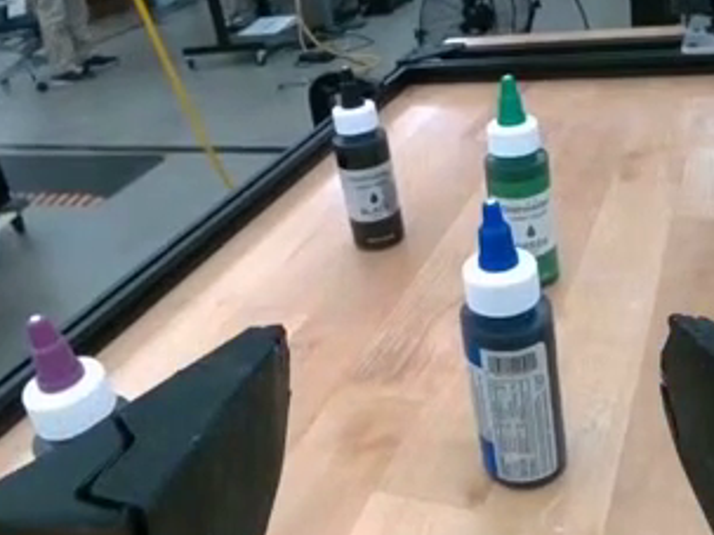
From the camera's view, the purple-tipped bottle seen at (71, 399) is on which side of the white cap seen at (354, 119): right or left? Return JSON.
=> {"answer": "left"}
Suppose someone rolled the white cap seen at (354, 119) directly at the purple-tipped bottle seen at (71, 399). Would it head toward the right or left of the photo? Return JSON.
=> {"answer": "left"}
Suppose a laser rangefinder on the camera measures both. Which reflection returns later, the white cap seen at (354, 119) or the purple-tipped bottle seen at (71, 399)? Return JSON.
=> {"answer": "the white cap"}
